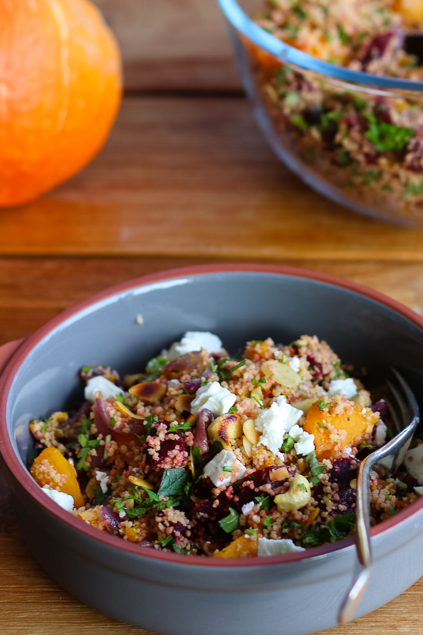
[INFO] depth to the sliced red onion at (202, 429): 48 cm
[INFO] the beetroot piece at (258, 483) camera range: 46 cm
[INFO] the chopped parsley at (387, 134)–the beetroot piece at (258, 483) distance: 31 cm
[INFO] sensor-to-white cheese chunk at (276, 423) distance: 48 cm
